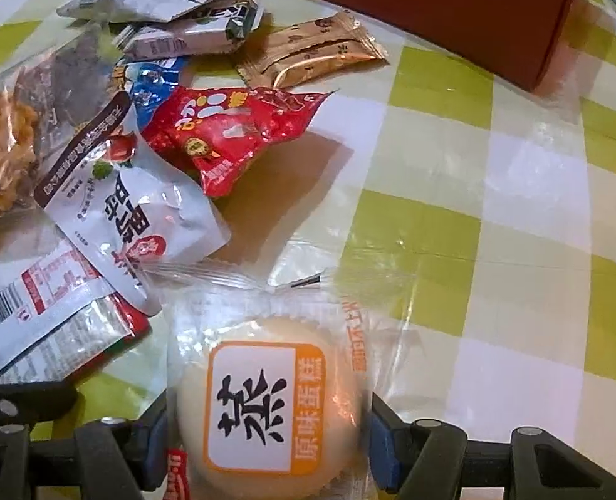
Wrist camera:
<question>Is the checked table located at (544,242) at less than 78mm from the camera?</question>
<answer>No</answer>
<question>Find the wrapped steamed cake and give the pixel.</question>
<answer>(271,423)</answer>
